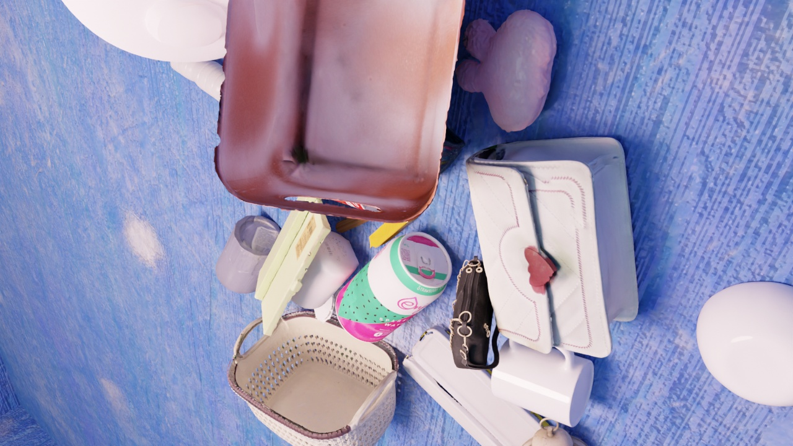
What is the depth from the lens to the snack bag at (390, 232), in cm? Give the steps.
Edges: (375, 247), (410, 220)
Real size across the line of sight ≈ 5.7 cm
Size in the image = √((410 - 375)² + (247 - 220)²) = 44 px
Focal length ≈ 570 px
Distance from the camera = focal length · real size / size in the image = 570 · 5.7 / 44 = 73.8 cm
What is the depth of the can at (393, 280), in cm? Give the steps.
Edges: (347, 331), (441, 243)
Real size across the line of sight ≈ 16.3 cm
Size in the image = √((441 - 347)² + (331 - 243)²) = 129 px
Distance from the camera = focal length · real size / size in the image = 570 · 16.3 / 129 = 72.0 cm
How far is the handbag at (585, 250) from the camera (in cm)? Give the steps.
Edges: (546, 139), (546, 353)
Real size across the line of sight ≈ 20.8 cm
Size in the image = 353 - 139 = 214 px
Distance from the camera = focal length · real size / size in the image = 570 · 20.8 / 214 = 55.4 cm
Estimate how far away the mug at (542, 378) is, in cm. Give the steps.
Edges: (492, 369), (586, 406)
Real size across the line of sight ≈ 11.1 cm
Size in the image = √((586 - 492)² + (406 - 369)²) = 101 px
Distance from the camera = focal length · real size / size in the image = 570 · 11.1 / 101 = 62.6 cm
